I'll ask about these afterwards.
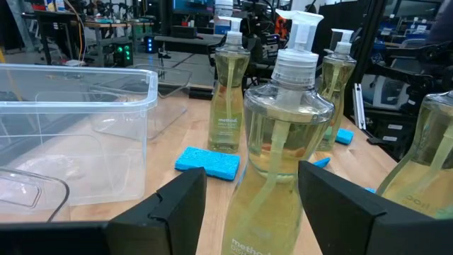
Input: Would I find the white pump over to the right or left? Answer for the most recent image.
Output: right
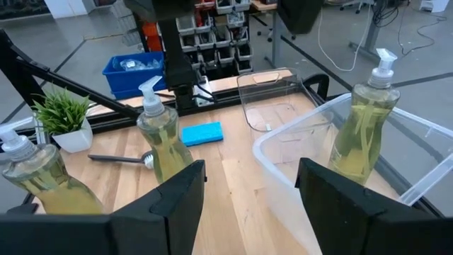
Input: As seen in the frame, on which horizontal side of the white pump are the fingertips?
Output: right
